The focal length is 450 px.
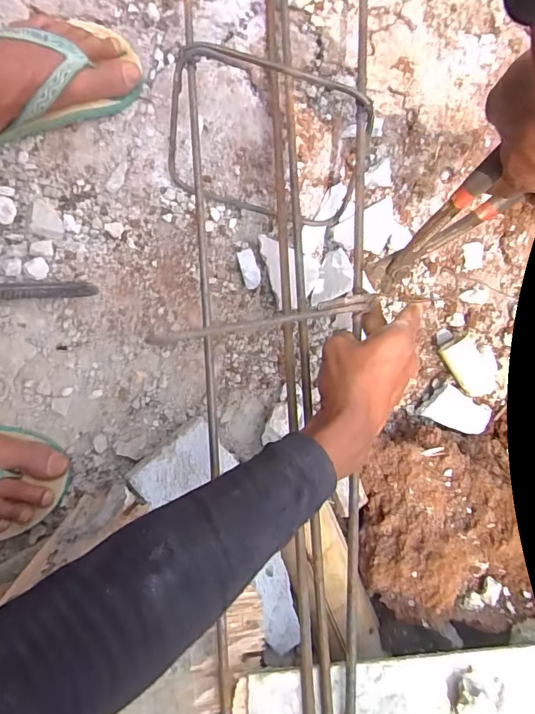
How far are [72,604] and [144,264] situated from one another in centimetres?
35.0

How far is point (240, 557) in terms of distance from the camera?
0.264 meters

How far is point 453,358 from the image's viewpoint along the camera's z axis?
0.519m

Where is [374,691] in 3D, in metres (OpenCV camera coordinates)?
(0.086, 0.268, 0.365)

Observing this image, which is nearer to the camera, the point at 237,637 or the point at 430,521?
the point at 237,637

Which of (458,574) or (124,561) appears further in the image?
(458,574)

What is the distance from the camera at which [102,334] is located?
1.579 ft

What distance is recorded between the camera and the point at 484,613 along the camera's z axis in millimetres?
431

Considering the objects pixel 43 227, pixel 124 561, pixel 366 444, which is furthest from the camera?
pixel 43 227

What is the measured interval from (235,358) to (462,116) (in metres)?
0.377

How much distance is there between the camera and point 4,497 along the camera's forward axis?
41.2 cm

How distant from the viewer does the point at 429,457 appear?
1.529 feet

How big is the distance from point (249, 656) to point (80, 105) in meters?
0.548

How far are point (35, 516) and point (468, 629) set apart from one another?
43.5 centimetres

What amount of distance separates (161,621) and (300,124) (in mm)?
490

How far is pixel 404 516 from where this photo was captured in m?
0.449

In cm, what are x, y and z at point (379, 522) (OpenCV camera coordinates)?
(11.4, 17.0, 46.5)

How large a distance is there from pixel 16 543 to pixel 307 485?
31.7 cm

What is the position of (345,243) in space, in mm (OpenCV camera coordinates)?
(88, -129, 515)

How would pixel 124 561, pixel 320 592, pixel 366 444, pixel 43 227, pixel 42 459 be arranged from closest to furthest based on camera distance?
pixel 124 561 < pixel 366 444 < pixel 320 592 < pixel 42 459 < pixel 43 227

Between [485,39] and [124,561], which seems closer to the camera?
[124,561]

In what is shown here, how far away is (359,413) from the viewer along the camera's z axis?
0.312m

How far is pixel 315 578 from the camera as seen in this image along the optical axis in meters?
0.367
